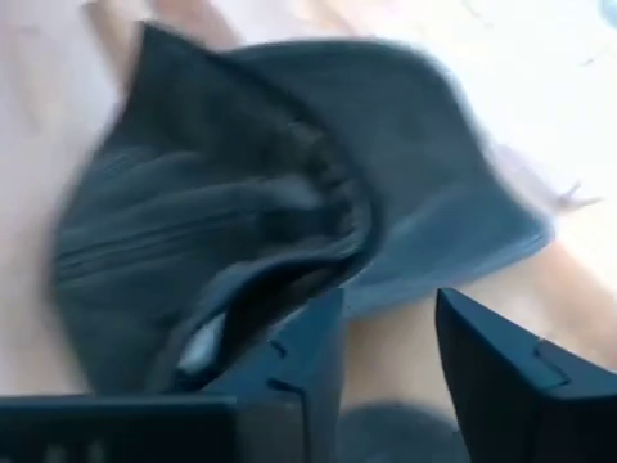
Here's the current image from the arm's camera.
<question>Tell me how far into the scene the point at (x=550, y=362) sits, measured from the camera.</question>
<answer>Roughly 6.3 centimeters.</answer>
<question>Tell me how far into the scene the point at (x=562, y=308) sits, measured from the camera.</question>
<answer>Roughly 18.3 centimeters.</answer>
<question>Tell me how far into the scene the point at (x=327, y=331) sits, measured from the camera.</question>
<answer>Roughly 7.8 centimeters.</answer>
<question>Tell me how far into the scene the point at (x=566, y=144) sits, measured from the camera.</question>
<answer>Roughly 22.9 centimeters.</answer>
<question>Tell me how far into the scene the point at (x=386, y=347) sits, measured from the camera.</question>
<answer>Roughly 18.5 centimeters.</answer>
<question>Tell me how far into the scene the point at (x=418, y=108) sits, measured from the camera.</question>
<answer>Roughly 24.0 centimeters.</answer>
